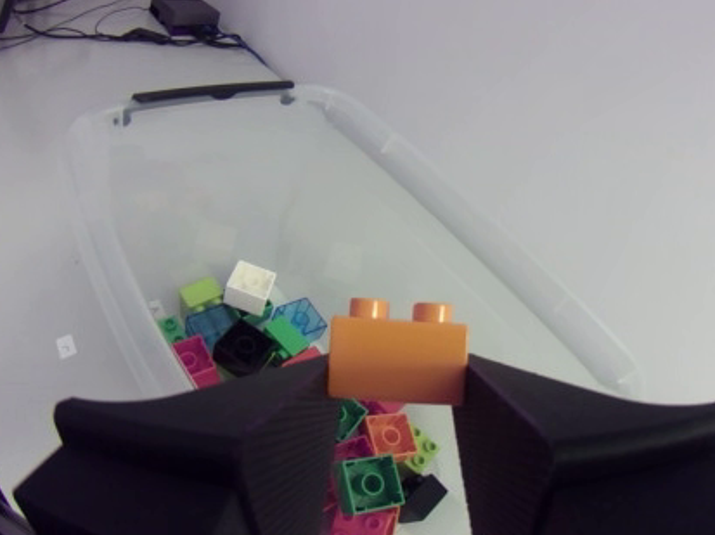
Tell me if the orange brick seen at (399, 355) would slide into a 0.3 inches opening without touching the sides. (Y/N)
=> N.
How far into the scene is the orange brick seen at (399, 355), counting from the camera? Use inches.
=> 3.2
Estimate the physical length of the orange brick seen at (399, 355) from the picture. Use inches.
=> 1.2
